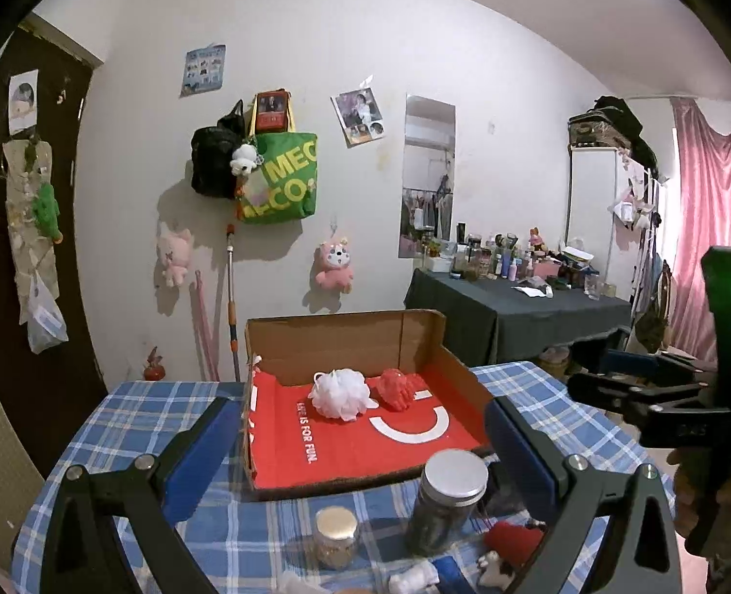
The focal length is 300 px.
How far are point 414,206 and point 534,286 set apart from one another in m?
0.734

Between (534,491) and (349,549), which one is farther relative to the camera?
(349,549)

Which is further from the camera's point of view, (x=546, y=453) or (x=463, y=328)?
(x=463, y=328)

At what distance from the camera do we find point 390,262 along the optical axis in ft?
4.937

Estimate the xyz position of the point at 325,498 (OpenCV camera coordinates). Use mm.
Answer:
(-46, 234, 288)

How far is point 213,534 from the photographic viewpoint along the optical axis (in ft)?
0.714

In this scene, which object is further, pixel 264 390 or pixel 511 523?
pixel 264 390

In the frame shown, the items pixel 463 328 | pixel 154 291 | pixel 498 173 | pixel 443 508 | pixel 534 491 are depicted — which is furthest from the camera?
pixel 498 173

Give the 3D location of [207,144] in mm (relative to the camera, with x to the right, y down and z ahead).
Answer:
(-585, -584, 900)

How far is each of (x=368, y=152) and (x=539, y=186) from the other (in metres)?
1.164

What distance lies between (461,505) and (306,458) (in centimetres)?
24.1

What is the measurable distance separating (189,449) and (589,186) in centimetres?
228.3

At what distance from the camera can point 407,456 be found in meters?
0.375

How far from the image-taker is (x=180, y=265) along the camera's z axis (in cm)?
114.2

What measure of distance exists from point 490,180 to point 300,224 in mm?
1090

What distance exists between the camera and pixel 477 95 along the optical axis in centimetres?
135.1

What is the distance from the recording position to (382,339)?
55.7 cm

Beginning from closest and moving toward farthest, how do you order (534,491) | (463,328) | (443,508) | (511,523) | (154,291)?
(534,491) < (443,508) < (511,523) < (463,328) < (154,291)

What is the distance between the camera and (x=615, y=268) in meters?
1.420

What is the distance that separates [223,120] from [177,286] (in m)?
0.807

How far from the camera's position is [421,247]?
1528 millimetres

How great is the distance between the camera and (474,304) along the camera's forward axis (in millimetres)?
1046

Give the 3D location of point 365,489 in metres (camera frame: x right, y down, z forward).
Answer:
(0.001, 0.232, 0.306)
